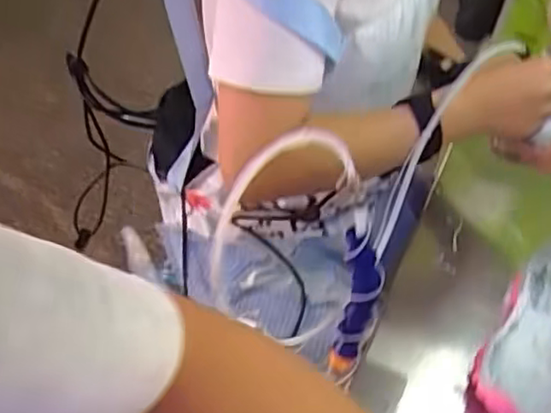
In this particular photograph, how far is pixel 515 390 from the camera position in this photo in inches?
23.18

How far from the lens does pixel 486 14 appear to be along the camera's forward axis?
1.267m

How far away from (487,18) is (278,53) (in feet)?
2.814

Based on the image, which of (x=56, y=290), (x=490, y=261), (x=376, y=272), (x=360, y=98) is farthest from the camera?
(x=490, y=261)

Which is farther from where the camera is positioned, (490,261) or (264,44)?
(490,261)

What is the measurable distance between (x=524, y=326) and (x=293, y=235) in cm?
29.4

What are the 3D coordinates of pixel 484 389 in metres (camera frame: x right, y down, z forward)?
(0.189, 0.165, 0.565)

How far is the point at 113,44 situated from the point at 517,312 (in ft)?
2.055

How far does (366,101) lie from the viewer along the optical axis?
68.4 cm

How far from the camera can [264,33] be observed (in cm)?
55.3

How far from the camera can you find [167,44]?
0.846 m

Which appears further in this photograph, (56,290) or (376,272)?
(376,272)

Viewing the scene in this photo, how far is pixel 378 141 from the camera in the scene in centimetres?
65.8

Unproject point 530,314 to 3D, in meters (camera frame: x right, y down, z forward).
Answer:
(0.265, 0.112, 0.655)

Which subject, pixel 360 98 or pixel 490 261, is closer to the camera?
pixel 360 98

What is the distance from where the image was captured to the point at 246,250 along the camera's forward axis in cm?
81.7

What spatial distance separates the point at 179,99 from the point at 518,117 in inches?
17.86

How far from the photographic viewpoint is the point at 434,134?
63.0 cm

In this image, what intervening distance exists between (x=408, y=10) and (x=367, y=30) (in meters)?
0.097

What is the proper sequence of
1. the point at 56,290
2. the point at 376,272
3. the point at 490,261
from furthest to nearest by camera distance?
the point at 490,261
the point at 376,272
the point at 56,290

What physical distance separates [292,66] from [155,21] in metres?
0.328

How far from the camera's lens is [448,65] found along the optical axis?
0.807 metres

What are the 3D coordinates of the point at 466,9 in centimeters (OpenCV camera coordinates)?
(36.4, -36.8, 126.4)
